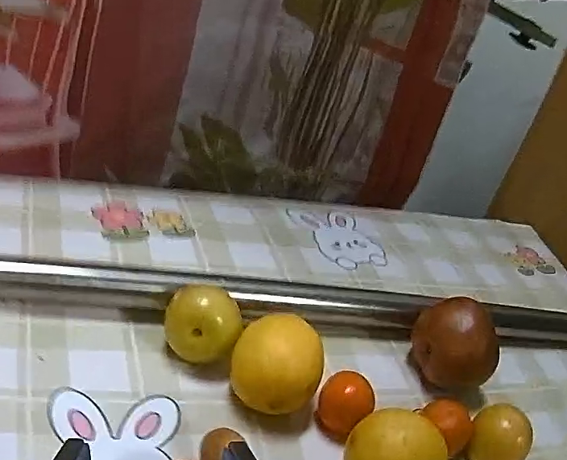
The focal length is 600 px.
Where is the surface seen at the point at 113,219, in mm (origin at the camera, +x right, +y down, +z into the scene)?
(-133, -10, 462)

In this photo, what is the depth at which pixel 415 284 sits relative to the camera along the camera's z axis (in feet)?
1.72

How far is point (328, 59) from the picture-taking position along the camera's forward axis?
0.72 m

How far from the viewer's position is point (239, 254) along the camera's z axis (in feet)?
1.56

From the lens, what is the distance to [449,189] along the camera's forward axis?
126.8 centimetres

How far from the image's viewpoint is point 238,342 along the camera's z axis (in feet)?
1.11

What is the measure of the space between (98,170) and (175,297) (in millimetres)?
396

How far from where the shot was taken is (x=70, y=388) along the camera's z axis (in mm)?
313

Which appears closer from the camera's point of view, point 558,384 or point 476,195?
point 558,384

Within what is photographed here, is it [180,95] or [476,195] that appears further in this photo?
[476,195]

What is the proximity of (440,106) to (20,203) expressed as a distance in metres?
0.60

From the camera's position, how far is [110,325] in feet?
1.19

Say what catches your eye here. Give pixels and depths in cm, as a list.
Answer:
- dark red fruit (455, 343): 39.5 cm
- yellow-green fruit (203, 323): 34.2 cm

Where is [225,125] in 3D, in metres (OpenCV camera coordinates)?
(-0.068, -0.128, 0.726)

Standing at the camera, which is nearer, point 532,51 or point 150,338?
point 150,338

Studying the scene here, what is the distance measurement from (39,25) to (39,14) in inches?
0.51

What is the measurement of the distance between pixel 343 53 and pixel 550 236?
1.128 ft

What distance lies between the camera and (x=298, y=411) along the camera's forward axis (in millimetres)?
359
